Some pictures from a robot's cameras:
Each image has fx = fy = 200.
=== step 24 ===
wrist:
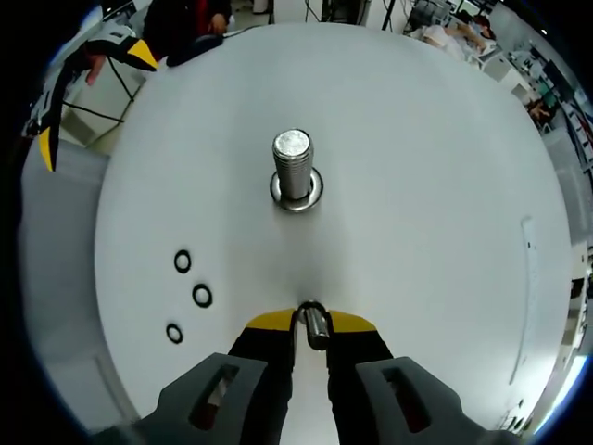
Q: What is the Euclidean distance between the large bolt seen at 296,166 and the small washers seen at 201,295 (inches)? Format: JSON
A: {"result_in": 4.6}
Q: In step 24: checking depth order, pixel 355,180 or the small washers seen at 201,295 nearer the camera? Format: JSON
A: {"result": "small washers seen at 201,295"}
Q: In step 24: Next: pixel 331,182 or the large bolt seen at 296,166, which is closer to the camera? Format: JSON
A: {"result": "large bolt seen at 296,166"}
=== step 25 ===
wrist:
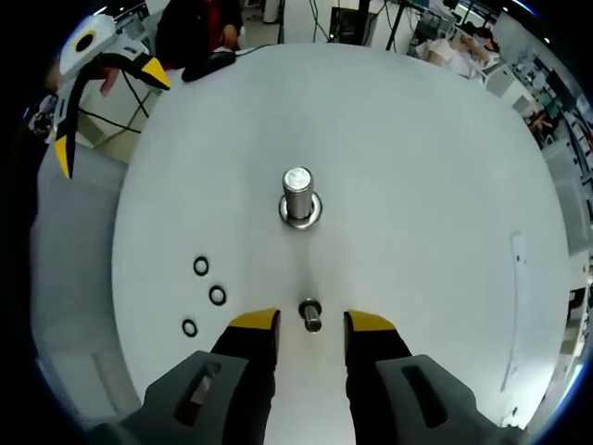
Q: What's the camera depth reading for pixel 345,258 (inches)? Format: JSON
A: {"result_in": 6.6}
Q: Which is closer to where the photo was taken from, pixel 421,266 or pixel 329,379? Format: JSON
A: {"result": "pixel 329,379"}
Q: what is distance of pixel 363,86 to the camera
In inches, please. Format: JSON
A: {"result_in": 9.2}
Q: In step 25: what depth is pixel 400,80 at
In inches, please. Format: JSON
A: {"result_in": 9.7}
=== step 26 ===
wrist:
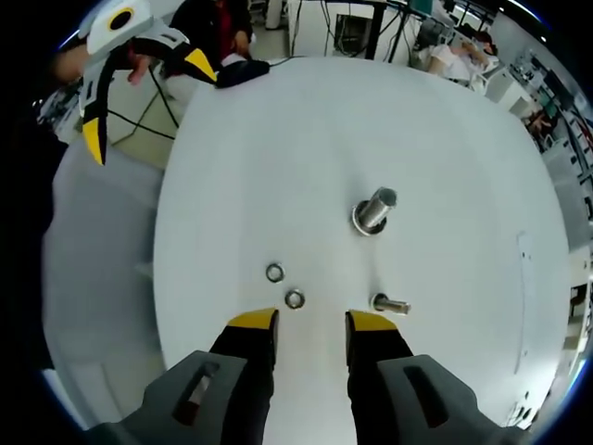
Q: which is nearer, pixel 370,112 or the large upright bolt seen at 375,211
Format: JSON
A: {"result": "large upright bolt seen at 375,211"}
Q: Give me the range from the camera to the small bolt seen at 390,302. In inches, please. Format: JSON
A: {"result_in": 5.7}
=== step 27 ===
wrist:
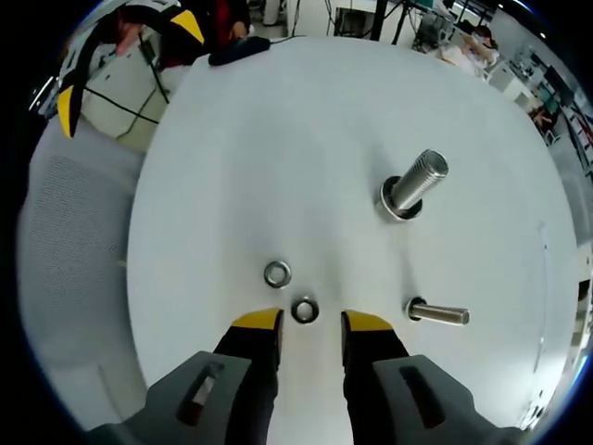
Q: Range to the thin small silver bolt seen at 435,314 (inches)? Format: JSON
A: {"result_in": 3.5}
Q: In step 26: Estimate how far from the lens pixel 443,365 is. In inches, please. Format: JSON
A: {"result_in": 5.7}
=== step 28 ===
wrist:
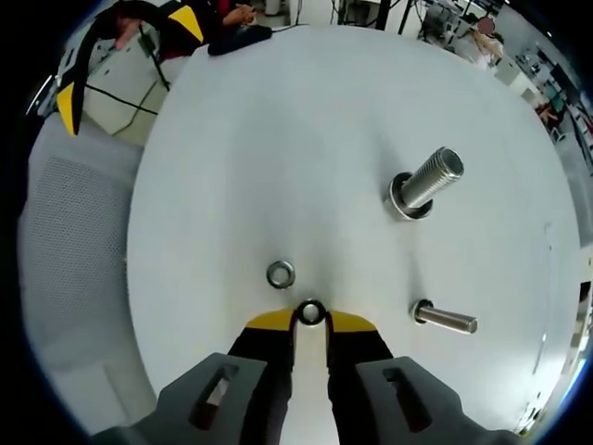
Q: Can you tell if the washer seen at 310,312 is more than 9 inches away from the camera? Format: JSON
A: {"result": false}
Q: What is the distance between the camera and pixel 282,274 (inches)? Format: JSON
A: {"result_in": 5.0}
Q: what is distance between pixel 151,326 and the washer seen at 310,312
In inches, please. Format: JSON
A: {"result_in": 5.6}
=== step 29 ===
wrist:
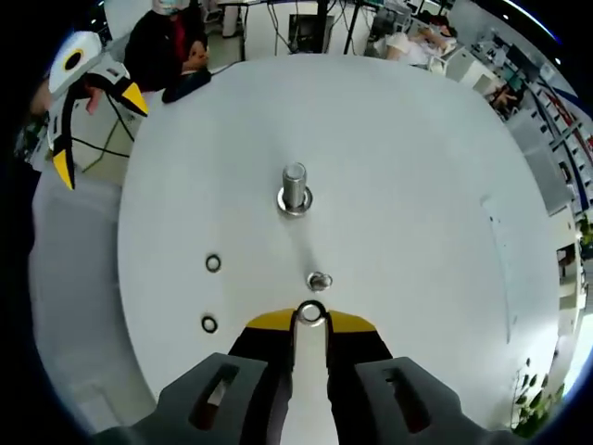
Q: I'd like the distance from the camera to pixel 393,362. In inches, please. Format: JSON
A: {"result_in": 2.2}
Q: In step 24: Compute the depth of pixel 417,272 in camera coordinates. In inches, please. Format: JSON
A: {"result_in": 5.3}
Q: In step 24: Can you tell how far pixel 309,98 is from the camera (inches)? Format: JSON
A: {"result_in": 6.7}
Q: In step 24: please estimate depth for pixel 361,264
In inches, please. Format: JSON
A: {"result_in": 5.4}
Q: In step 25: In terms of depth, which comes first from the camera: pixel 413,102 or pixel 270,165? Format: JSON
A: {"result": "pixel 270,165"}
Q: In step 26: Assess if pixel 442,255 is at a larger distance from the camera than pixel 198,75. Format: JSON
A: {"result": true}
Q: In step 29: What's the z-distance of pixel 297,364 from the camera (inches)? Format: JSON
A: {"result_in": 6.3}
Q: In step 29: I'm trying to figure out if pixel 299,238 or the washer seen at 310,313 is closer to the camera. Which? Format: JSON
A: {"result": "washer seen at 310,313"}
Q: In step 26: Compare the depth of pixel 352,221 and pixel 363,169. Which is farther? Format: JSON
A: {"result": "pixel 363,169"}
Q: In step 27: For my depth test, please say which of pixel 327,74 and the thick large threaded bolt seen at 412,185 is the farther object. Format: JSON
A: {"result": "pixel 327,74"}
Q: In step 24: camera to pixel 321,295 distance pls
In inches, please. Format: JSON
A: {"result_in": 5.2}
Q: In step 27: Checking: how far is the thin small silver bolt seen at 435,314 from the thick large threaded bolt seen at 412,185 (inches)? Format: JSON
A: {"result_in": 3.1}
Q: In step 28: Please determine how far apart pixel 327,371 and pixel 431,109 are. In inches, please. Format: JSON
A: {"result_in": 10.8}
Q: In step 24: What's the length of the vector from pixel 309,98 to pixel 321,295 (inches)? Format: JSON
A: {"result_in": 7.2}
